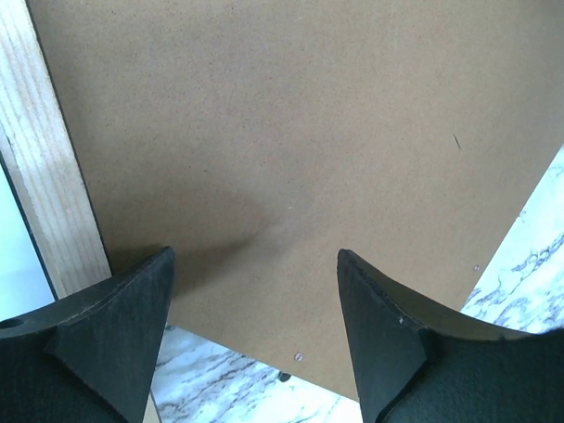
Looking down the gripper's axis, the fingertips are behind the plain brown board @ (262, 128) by 4.5 cm.
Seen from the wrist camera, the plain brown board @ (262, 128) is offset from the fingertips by 0.3 cm to the right.
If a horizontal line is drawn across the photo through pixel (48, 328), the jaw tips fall above it.
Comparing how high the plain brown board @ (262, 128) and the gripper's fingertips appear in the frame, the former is higher.
